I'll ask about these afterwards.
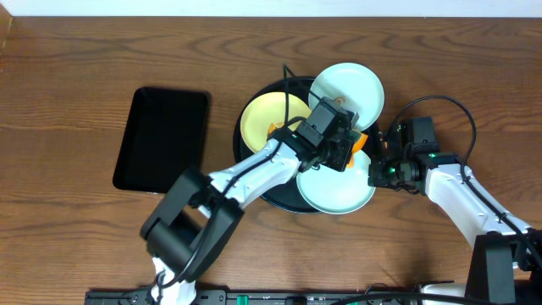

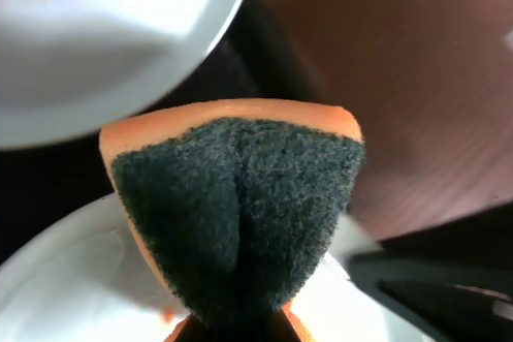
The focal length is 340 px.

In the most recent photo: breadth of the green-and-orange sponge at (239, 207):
47 millimeters.
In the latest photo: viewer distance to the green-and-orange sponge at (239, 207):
67 millimeters.
